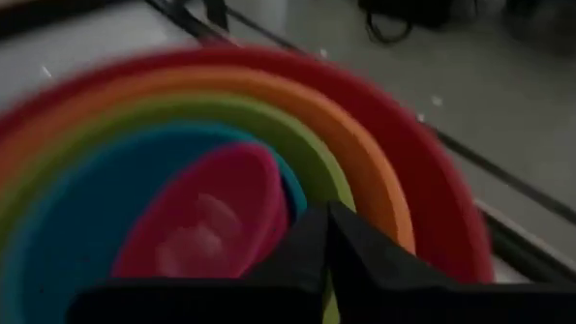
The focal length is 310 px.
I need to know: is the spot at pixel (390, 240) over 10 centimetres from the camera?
No.
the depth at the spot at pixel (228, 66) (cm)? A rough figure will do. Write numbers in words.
Twenty-five centimetres.
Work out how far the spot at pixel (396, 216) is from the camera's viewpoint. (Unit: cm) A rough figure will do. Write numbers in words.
Sixteen centimetres.
